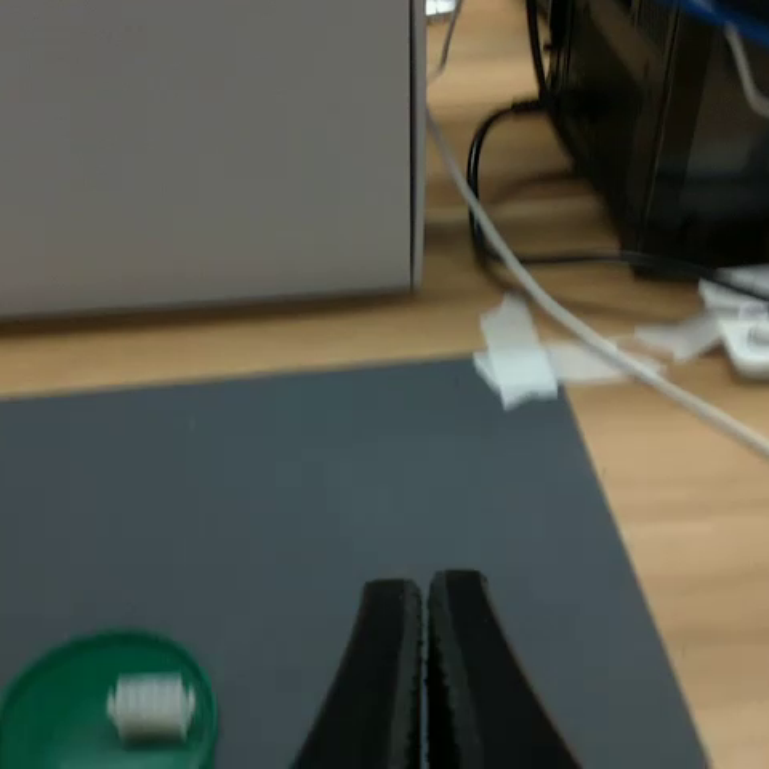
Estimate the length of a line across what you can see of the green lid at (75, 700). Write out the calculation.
Physical size ≈ 7.8 cm
Endpoints: (0, 700), (213, 700)
Size in the image = 213 - 0 = 213 px
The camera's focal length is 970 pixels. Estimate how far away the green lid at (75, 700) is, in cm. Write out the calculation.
Depth = focal length * physical size / size in the image = 970 * 7.8 / 213 = 35.5 cm
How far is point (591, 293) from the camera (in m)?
0.538
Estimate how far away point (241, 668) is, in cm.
37.6
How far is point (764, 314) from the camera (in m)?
0.502
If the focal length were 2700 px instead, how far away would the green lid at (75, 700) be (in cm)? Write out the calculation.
Depth = focal length * physical size / size in the image = 2700 * 7.8 / 213 = 98.9 cm
